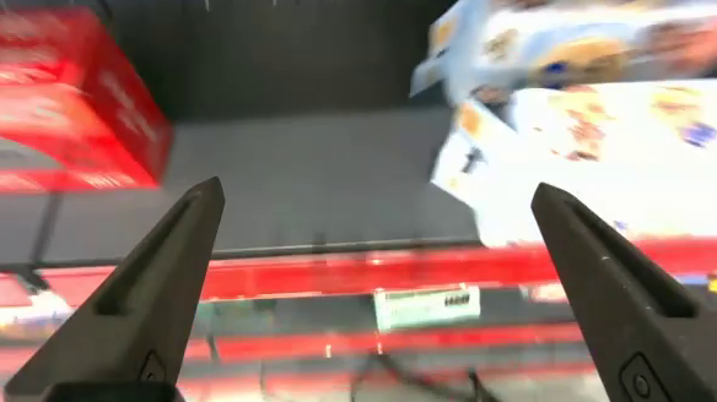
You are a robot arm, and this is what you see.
Of the two, the red box at (43, 102) and the price tag at (422, 307), which is closest to the camera? Reply in plain English. Looks like the red box.
How far off is pixel (57, 208) from whoever took this picture? Reply in plain English. Roughly 12.9 in from the viewpoint.
Is the distance from the camera to pixel (36, 223) greater than the distance to pixel (651, 336)? yep
How far is pixel (378, 219) from where the picture was taken? Reply in plain English. It's about 12.8 in away.
Pixel (181, 71) and pixel (15, 210): which one is nearer to the camera? Reply in plain English. Pixel (15, 210) is closer to the camera.
